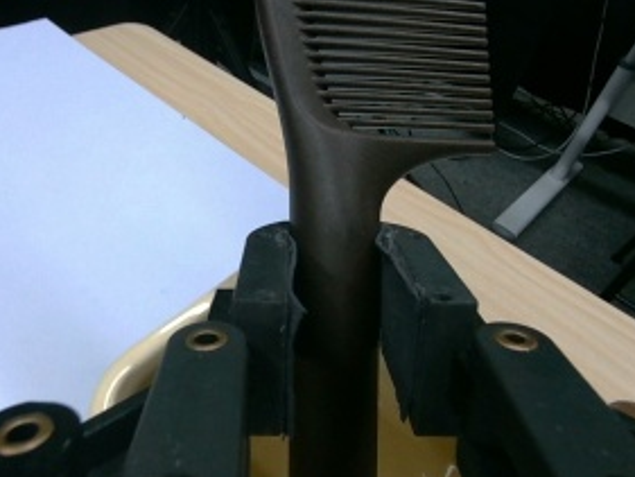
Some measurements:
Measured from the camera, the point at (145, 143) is 328 millimetres away.
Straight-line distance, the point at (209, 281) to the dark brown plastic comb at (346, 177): 178 millimetres.
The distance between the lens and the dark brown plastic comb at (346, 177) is 92 millimetres.
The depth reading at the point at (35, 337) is 216 millimetres.
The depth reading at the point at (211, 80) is 438 millimetres.
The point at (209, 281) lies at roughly 255 millimetres from the camera.
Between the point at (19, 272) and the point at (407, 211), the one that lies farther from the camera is the point at (407, 211).
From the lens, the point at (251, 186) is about 314 millimetres away.
